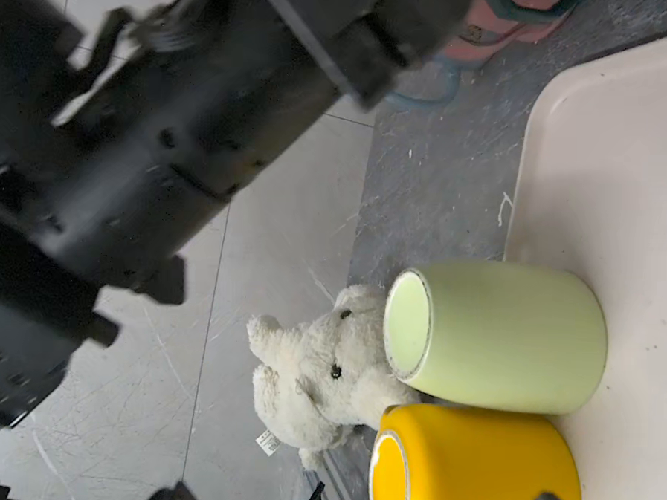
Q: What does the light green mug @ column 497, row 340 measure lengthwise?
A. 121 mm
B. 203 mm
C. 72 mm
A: A.
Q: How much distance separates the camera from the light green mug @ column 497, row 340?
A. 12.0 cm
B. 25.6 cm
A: B.
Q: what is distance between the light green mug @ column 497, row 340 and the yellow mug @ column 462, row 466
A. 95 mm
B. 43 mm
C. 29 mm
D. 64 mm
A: D.
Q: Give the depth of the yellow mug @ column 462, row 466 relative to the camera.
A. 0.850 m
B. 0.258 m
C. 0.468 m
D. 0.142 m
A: B.
